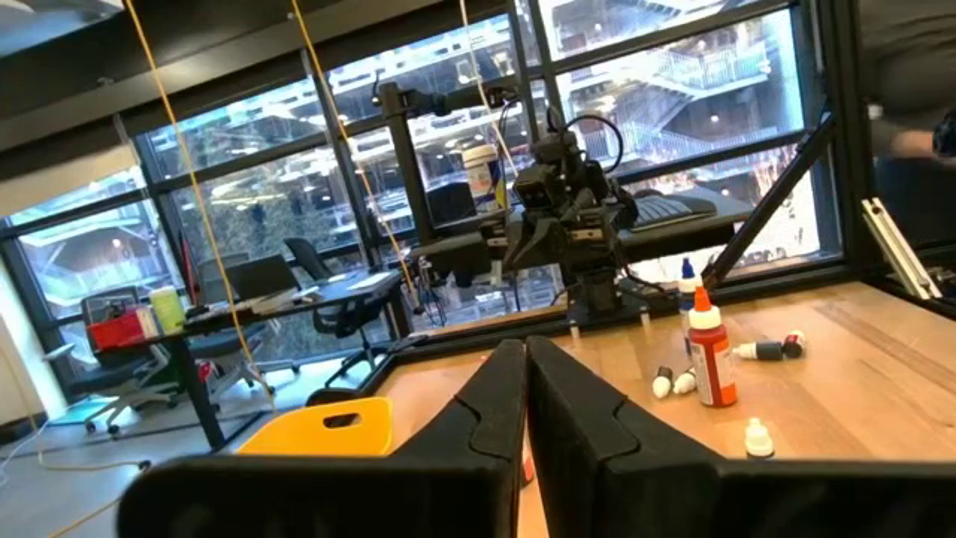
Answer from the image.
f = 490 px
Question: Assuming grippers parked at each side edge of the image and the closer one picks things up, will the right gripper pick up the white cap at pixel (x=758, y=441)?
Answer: yes

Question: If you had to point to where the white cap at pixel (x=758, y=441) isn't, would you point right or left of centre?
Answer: left

